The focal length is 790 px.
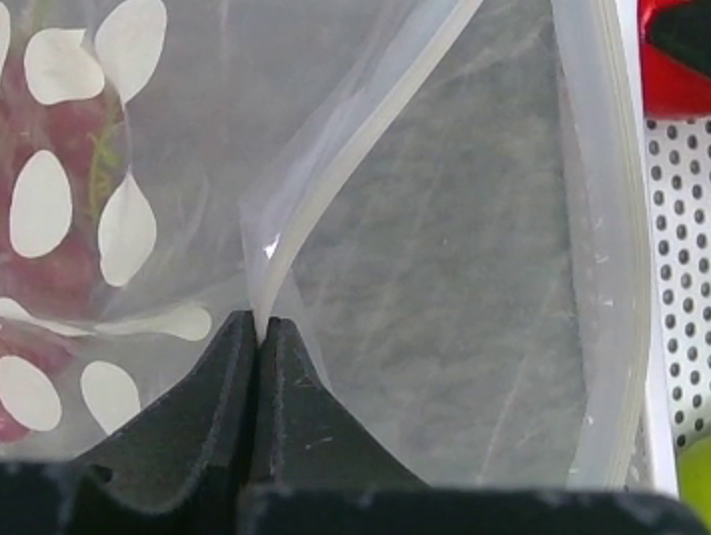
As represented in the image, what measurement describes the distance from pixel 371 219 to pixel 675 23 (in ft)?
0.461

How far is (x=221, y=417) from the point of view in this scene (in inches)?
3.70

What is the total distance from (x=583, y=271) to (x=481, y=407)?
0.265ft

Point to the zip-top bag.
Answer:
[143,57]

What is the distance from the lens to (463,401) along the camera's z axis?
1.203 feet

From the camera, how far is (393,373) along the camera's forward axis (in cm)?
35.6

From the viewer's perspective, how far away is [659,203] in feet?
1.263

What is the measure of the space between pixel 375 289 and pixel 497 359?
0.068 meters

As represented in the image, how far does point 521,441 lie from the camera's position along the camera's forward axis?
1.237 feet

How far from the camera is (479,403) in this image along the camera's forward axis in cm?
36.9

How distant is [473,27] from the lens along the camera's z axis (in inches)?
13.87

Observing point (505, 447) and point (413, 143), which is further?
point (505, 447)

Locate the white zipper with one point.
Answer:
(441, 37)

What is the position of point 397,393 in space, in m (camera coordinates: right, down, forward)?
(0.018, 0.057, 0.357)

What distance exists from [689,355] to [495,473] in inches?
4.52

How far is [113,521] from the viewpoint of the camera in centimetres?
4.1

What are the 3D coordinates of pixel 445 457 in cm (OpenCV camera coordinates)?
(4.1, 8.7, 36.7)
